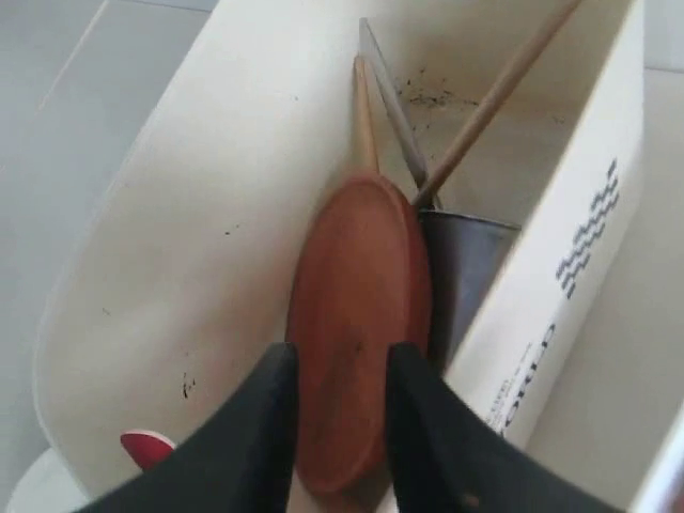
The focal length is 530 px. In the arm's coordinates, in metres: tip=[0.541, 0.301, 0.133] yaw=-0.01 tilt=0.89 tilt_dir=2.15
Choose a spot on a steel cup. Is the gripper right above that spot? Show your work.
Steel cup: at (470, 268)
Going straight down, the gripper lands at: (527, 409)
Offset right in the image ≈ 0.001 m
Offset up in the image ≈ 0.050 m
Image right, in the arm's axes = (cos(yaw), sin(yaw)) = (cos(-0.01), sin(-0.01)) = (1.000, -0.010)
Image up, in the arm's axes = (-sin(yaw), cos(yaw)) = (0.010, 1.000)
Move = offset right × image right + offset up × image up = 0.001 × (1.000, -0.010) + 0.050 × (0.010, 1.000) = (0.002, 0.050) m
Goal = tip + move = (0.541, 0.301) + (0.002, 0.050) = (0.543, 0.351) m
Length of the move = √(0.002² + 0.050²) = 0.050 m
Lined up (within 0.02 m)? 0.050 ≥ 0.02, so no
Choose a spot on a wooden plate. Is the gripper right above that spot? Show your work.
Wooden plate: at (358, 322)
Going straight down, the gripper lands at: (527, 409)
Offset right in the image ≈ -0.052 m
Offset up in the image ≈ 0.034 m
Image right, in the arm's axes = (cos(yaw), sin(yaw)) = (cos(-0.01), sin(-0.01)) = (1.000, -0.010)
Image up, in the arm's axes = (-sin(yaw), cos(yaw)) = (0.010, 1.000)
Move = offset right × image right + offset up × image up = -0.052 × (1.000, -0.010) + 0.034 × (0.010, 1.000) = (-0.052, 0.035) m
Goal = tip + move = (0.541, 0.301) + (-0.052, 0.035) = (0.489, 0.336) m
Length of the move = √((-0.052)² + 0.035²) = 0.063 m
Lined up (within 0.02 m)? 0.063 ≥ 0.02, so no
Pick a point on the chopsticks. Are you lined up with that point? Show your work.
Chopsticks: at (497, 96)
Going straight down, the gripper lands at: (527, 409)
Offset right in the image ≈ 0.004 m
Offset up in the image ≈ 0.161 m
Image right, in the arm's axes = (cos(yaw), sin(yaw)) = (cos(-0.01), sin(-0.01)) = (1.000, -0.010)
Image up, in the arm's axes = (-sin(yaw), cos(yaw)) = (0.010, 1.000)
Move = offset right × image right + offset up × image up = 0.004 × (1.000, -0.010) + 0.161 × (0.010, 1.000) = (0.006, 0.161) m
Goal = tip + move = (0.541, 0.301) + (0.006, 0.161) = (0.547, 0.462) m
Length of the move = √(0.006² + 0.161²) = 0.161 m
Lined up (within 0.02 m)? 0.161 ≥ 0.02, so no
